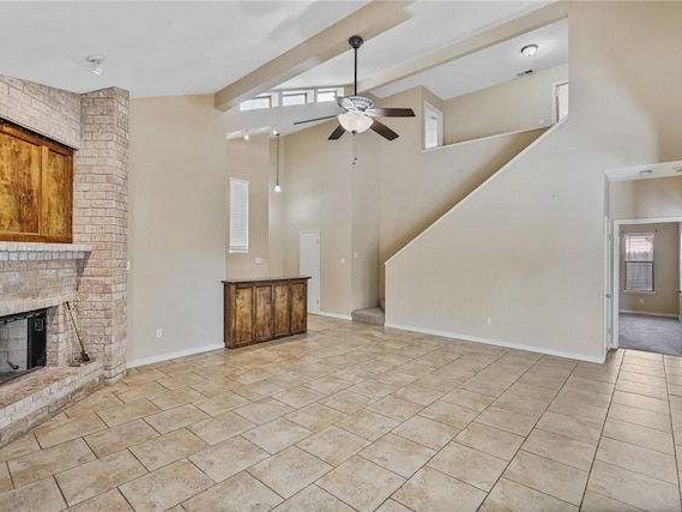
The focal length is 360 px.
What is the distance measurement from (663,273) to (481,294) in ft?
20.1

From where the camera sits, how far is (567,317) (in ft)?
16.8

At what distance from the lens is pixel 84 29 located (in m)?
2.81

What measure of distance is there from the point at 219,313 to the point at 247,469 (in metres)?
3.29

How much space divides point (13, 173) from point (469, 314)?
6.06 meters

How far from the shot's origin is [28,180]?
3357 millimetres

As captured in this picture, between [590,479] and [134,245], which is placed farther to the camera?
[134,245]

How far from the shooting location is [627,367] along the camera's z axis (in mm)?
4738

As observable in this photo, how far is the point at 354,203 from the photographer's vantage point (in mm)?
7811

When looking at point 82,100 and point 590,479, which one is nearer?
point 590,479

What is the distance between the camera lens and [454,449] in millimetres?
2707

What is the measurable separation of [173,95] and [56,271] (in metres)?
2.59

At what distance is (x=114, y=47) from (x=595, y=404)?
555cm

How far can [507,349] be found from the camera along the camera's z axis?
5510mm

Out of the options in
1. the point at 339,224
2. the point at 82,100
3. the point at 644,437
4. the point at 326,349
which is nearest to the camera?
the point at 644,437

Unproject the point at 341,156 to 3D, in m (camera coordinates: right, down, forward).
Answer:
(0.00, -2.18, 7.95)

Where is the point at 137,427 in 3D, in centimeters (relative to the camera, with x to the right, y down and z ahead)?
(-169, 142, 299)

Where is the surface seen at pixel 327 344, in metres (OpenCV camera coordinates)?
(-0.21, 1.40, 5.73)

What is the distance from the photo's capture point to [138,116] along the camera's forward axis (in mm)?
4432

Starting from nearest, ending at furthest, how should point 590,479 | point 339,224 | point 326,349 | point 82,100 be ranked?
1. point 590,479
2. point 82,100
3. point 326,349
4. point 339,224

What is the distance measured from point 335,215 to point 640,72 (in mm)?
5403

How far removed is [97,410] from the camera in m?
3.30

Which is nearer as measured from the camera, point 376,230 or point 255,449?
point 255,449
